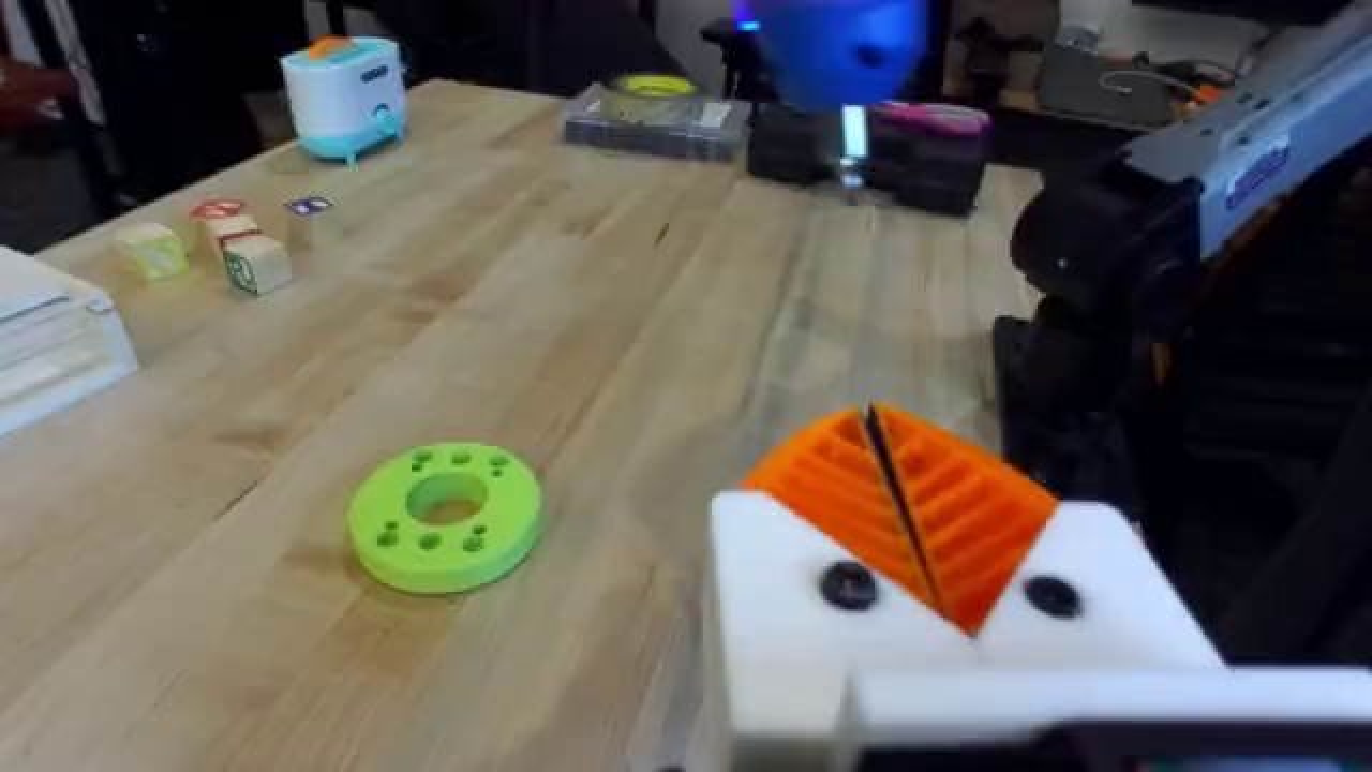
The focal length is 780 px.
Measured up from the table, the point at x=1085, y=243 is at 13.1 centimeters.
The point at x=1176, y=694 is 22.7 centimeters above the table.
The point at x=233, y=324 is 0.0 centimeters above the table.
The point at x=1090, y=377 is 5.1 centimeters above the table.
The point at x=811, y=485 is 20.8 centimeters above the table.
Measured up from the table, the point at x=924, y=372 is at 0.0 centimeters.
